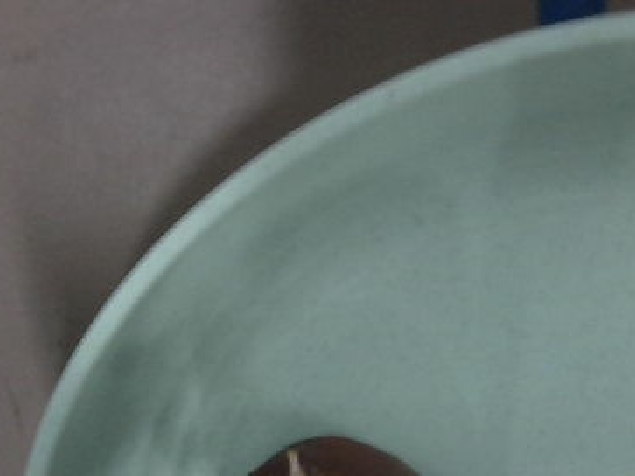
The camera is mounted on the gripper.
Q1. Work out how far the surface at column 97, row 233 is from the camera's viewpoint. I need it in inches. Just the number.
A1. 5.4

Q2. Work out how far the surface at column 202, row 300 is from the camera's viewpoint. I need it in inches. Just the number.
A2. 4.9

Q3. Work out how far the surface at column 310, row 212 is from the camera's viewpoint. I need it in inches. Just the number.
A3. 4.8

